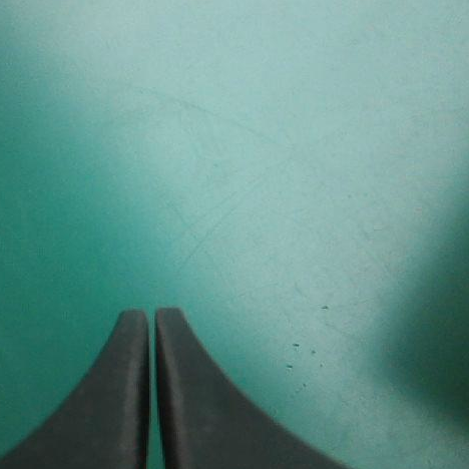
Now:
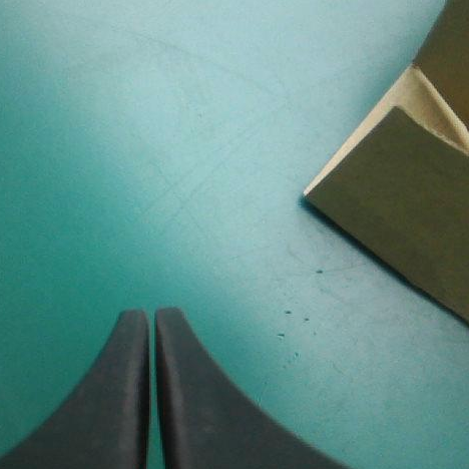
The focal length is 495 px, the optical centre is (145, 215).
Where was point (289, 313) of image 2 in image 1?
[296, 346]
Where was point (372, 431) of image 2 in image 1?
[376, 461]
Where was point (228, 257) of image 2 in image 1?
[240, 292]
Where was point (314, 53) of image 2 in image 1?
[318, 111]
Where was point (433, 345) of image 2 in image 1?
[433, 379]
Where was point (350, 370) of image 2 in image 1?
[354, 401]
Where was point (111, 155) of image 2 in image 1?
[135, 199]
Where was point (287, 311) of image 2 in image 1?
[295, 344]
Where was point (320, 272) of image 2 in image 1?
[325, 308]
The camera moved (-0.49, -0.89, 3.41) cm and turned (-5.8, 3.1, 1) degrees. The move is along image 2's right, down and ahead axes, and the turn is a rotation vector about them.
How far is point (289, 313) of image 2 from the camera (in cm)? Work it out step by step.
In image 1: (296, 346)
Lens distortion: small
With the camera's turn undone = (296, 346) rotated by (5.8, -3.1, -1) degrees = (266, 290)
Shift in x = 266 - 289 = -23 px
Pixels from centre = 266 - 145 = 121 px
Depth = (focal length × move right - pixels from centre × move ahead) / shift = (495 × (-0.49) - 121 × 3.41) / (-23) = (-242.55 - 412.61) / (-23) = -655.16 / (-23) = 28.5 cm
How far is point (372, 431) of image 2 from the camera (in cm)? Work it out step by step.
In image 1: (376, 461)
Lens distortion: small
With the camera's turn undone = (376, 461) rotated by (5.8, -3.1, -1) degrees = (339, 393)
Shift in y = 393 - 431 = -38 px
Pixels from centre = 393 - 215 = 178 px
Depth = (focal length × move down - pixels from centre × move ahead) / shift = (495 × (-0.89) - 178 × 3.41) / (-38) = (-440.55 - 606.98) / (-38) = -1047.53 / (-38) = 27.6 cm
